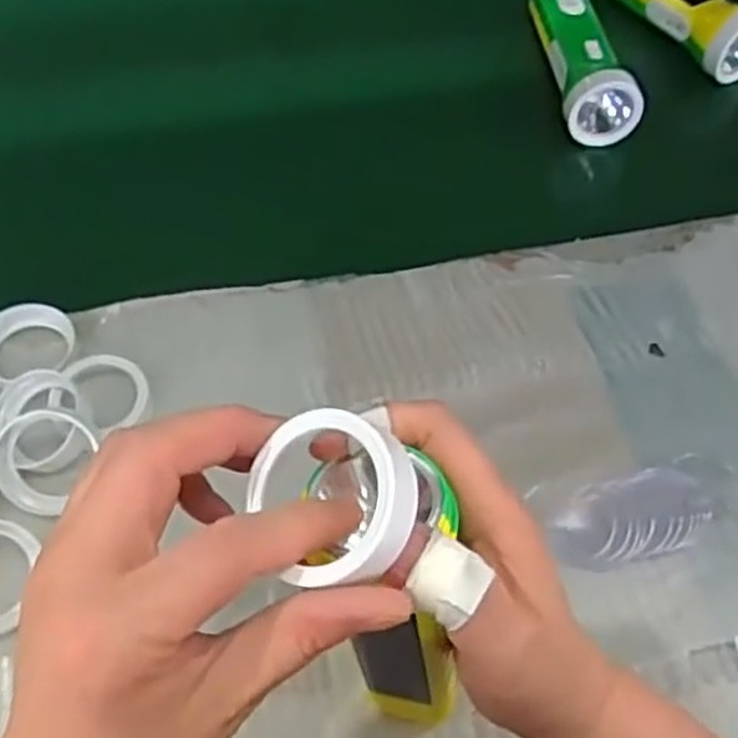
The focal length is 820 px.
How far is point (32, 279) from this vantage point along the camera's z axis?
68.3 cm

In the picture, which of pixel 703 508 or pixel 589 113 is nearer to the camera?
pixel 703 508

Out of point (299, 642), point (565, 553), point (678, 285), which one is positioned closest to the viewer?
point (299, 642)

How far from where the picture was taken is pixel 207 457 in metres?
0.244

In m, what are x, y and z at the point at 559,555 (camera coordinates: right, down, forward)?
(0.100, 0.098, 0.424)

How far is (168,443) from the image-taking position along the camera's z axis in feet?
0.775

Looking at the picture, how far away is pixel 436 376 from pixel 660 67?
384 millimetres

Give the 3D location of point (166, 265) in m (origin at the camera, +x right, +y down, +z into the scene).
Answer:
(-0.174, -0.089, 0.715)

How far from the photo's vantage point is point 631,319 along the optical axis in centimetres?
51.1

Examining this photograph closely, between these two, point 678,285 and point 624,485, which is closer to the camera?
point 624,485

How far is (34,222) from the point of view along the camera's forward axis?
2.238ft

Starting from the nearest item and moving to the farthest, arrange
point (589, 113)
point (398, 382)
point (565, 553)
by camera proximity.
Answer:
1. point (565, 553)
2. point (398, 382)
3. point (589, 113)

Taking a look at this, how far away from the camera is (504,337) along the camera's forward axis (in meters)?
0.494

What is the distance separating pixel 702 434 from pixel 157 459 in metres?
0.343

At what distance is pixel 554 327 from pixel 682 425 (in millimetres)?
94

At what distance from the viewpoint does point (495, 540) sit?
0.275 metres

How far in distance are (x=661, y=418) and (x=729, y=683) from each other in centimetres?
15.1

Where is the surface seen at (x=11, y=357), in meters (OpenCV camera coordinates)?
(-0.205, -0.006, 0.479)

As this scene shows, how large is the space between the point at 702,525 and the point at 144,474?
31.4cm

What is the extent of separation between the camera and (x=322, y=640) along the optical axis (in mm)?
231

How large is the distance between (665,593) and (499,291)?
0.204 meters

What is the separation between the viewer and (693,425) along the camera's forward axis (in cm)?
47.1
